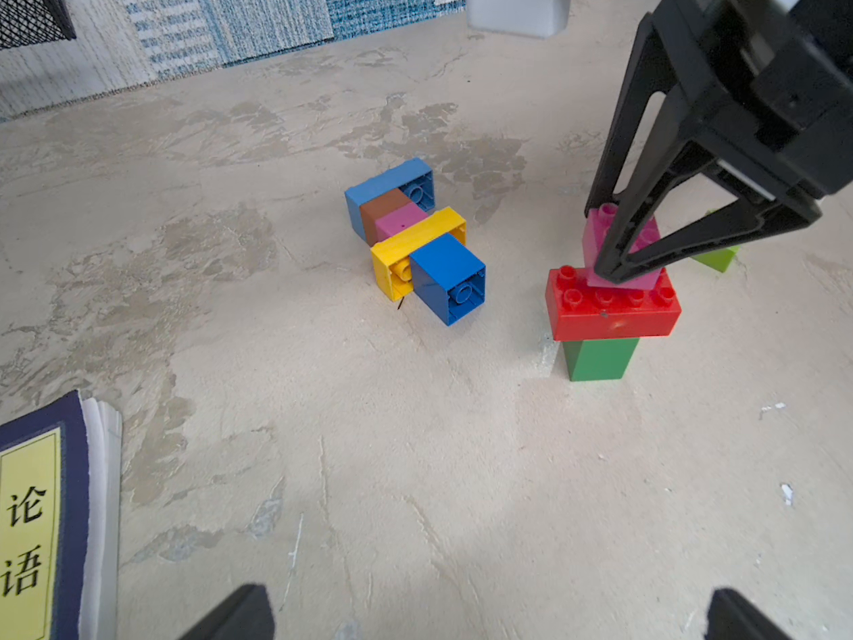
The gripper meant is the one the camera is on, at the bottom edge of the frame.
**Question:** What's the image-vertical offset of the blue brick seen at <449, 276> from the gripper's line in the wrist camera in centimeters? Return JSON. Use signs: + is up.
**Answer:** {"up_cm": 0.5}

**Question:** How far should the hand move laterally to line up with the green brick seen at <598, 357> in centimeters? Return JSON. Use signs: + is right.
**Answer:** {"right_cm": 5.7}

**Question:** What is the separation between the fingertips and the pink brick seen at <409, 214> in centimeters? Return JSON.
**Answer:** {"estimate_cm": 24.8}

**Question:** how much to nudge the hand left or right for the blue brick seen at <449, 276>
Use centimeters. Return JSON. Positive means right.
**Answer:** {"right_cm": -2.6}

